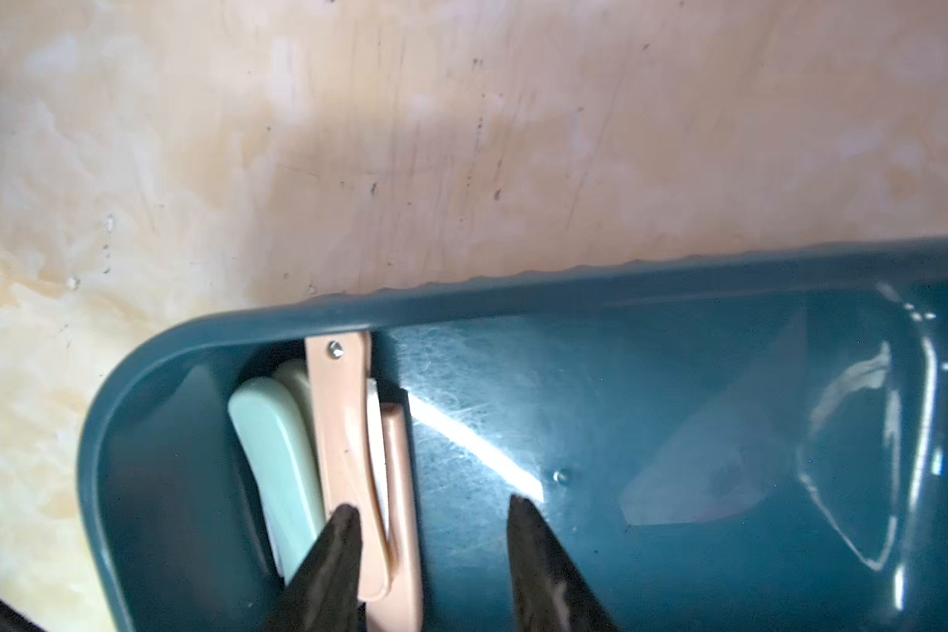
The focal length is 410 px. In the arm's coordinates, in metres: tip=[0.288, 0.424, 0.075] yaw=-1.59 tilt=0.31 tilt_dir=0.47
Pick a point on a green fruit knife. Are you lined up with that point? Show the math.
Green fruit knife: at (279, 446)
Where the gripper would land: (463, 416)
Offset right in the picture: about -0.059 m
Offset up in the picture: about -0.003 m
Picture right, in the arm's axes = (cos(yaw), sin(yaw)) = (cos(-1.59), sin(-1.59)) = (-0.019, -1.000)
Picture up, in the arm's axes = (-sin(yaw), cos(yaw)) = (1.000, -0.019)
Move = offset right * picture right + offset up * picture up = -0.059 * (-0.019, -1.000) + (-0.003) * (1.000, -0.019) = (-0.002, 0.059) m
New position = tip + move = (0.288, 0.424) + (-0.002, 0.059) = (0.286, 0.483) m
Distance to move = sqrt((-0.002)^2 + 0.059^2) = 0.059 m
Lined up (within 0.02 m)? 0.059 >= 0.02, so no
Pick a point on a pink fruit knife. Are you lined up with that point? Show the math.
Pink fruit knife: at (343, 420)
Where the gripper would land: (463, 416)
Offset right in the picture: about -0.036 m
Offset up in the picture: about 0.007 m
Picture right, in the arm's axes = (cos(yaw), sin(yaw)) = (cos(-1.59), sin(-1.59)) = (-0.019, -1.000)
Picture up, in the arm's axes = (-sin(yaw), cos(yaw)) = (1.000, -0.019)
Move = offset right * picture right + offset up * picture up = -0.036 * (-0.019, -1.000) + 0.007 * (1.000, -0.019) = (0.008, 0.036) m
New position = tip + move = (0.288, 0.424) + (0.008, 0.036) = (0.296, 0.460) m
Distance to move = sqrt(0.008^2 + 0.036^2) = 0.037 m
Lined up (within 0.02 m)? 0.037 >= 0.02, so no
